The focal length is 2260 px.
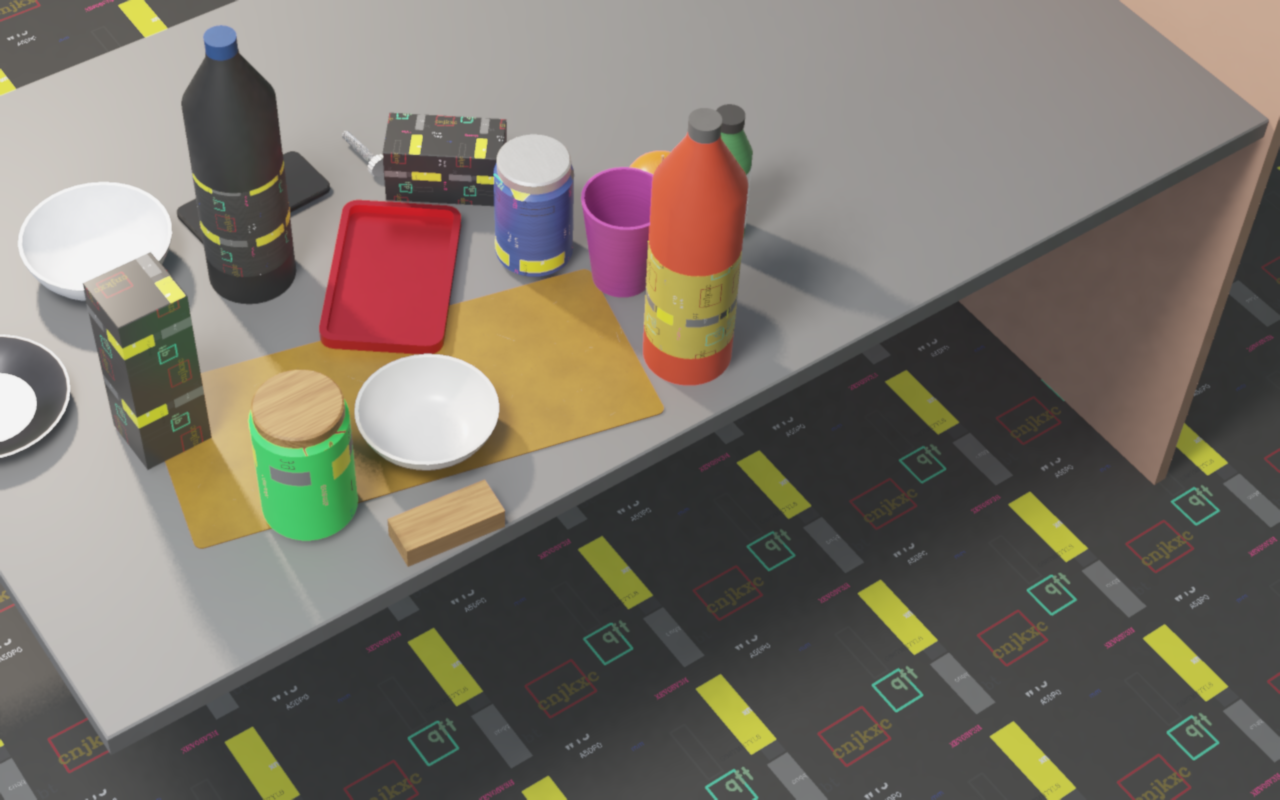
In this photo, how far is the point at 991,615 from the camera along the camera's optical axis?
2.826m

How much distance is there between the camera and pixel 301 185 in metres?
2.355

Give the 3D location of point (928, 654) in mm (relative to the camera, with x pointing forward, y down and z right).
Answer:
(2785, 314, 356)

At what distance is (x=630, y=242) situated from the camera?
2.202m

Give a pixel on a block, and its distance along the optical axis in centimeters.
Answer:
(446,523), 205.8 centimeters

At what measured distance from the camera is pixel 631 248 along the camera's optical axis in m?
2.210

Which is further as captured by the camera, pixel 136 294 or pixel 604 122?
pixel 604 122

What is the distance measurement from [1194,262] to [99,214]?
1278mm

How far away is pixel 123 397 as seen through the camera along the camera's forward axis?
81.13 inches

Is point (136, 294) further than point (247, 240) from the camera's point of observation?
No

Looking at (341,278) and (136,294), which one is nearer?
(136,294)

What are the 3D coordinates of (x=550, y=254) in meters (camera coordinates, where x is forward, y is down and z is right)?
(2.264, -0.146, -0.090)

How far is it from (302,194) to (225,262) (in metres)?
0.164

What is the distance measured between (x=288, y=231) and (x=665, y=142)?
0.439 meters

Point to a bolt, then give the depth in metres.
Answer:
[366, 154], 2.377 metres

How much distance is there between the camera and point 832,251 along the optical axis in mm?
2332

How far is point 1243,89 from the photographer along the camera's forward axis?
2501 mm

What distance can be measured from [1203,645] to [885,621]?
39.6 cm

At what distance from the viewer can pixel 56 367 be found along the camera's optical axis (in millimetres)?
2168
